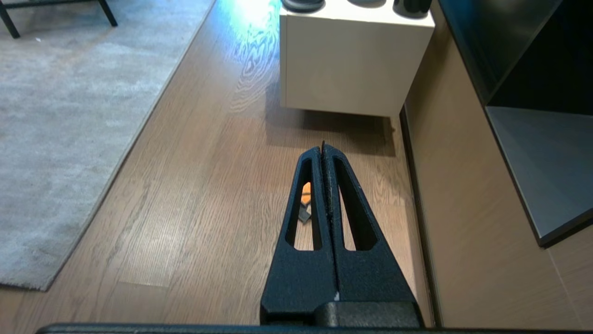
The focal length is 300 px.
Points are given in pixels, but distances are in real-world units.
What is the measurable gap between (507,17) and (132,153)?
3.407 ft

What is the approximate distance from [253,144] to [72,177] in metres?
0.56

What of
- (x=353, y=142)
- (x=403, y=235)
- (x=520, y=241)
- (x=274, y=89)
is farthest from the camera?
(x=274, y=89)

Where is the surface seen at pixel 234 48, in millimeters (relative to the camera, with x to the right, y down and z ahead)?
(-277, -518, 1337)

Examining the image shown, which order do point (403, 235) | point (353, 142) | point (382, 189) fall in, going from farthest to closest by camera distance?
point (353, 142) > point (382, 189) > point (403, 235)

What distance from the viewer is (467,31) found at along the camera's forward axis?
693mm

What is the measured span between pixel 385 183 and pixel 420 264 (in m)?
0.26

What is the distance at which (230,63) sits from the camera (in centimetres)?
126.8

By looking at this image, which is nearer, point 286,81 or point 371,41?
point 371,41

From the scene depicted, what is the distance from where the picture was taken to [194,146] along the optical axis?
3.230 ft

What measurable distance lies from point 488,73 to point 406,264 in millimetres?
490

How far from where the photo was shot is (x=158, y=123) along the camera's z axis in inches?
40.98

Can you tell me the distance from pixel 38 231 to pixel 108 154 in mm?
280

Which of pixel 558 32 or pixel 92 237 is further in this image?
pixel 92 237

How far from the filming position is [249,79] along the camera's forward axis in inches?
47.78

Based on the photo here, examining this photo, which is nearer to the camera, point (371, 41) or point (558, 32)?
point (558, 32)

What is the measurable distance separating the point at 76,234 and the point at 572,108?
1.18 m

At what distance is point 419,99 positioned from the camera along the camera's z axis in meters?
0.93

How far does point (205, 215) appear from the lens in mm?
835

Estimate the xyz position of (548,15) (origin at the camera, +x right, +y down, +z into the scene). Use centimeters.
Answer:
(39.5, -23.2, 45.9)

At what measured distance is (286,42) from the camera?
2.592 ft

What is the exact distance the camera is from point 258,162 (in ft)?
3.14

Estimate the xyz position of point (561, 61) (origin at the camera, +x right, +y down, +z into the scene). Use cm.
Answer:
(46.1, -17.8, 50.8)
